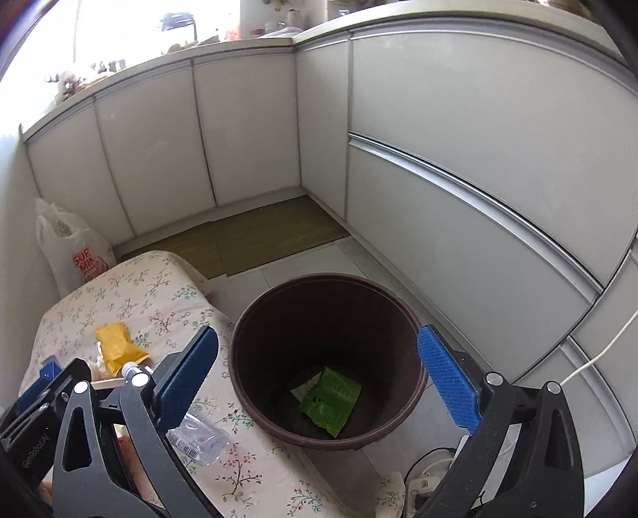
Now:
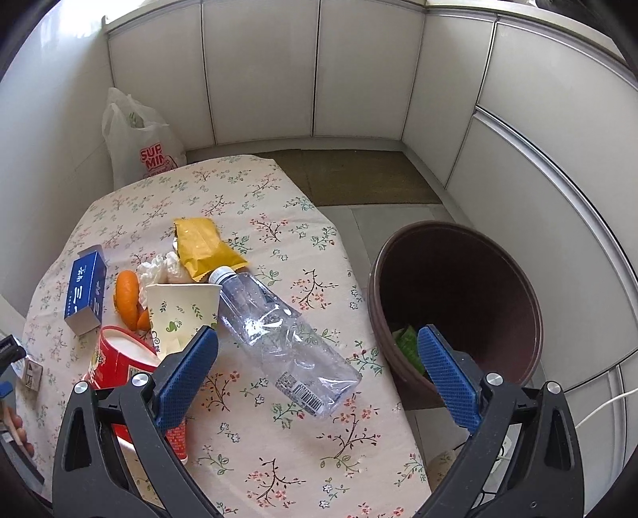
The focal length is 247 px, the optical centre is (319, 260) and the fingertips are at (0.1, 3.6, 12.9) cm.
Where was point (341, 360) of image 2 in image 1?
[220, 419]
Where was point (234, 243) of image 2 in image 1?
[139, 340]
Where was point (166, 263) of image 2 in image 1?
[97, 365]
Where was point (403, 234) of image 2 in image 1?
[260, 303]
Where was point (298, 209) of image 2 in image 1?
[183, 299]
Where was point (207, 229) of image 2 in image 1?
[118, 333]
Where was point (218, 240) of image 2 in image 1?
[126, 341]
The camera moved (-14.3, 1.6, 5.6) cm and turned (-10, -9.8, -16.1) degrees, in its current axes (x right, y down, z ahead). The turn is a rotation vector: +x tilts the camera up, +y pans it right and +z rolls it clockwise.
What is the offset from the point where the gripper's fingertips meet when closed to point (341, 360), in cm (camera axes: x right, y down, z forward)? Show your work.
In image 1: (220, 419)
Lens distortion: too large to triangulate
Estimated depth ≈ 19.7 cm
Right of the camera ≈ 1.9 cm
Down from the camera ≈ 8.5 cm
Offset = (right, down, depth) - fingertips = (1.9, 8.5, 19.7) - (0.1, 3.6, 12.9) = (1.8, 4.9, 6.8) cm
Is that point where the fingertips would close? no
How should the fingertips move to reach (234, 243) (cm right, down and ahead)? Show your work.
In image 1: (139, 340)
Lens distortion: too large to triangulate
Estimated depth ≈ 31.6 cm
Right of the camera ≈ -11.4 cm
Down from the camera ≈ -2.2 cm
Offset = (right, down, depth) - fingertips = (-11.4, -2.2, 31.6) - (0.1, 3.6, 12.9) = (-11.5, -5.8, 18.7) cm
Is that point where the fingertips would close? no
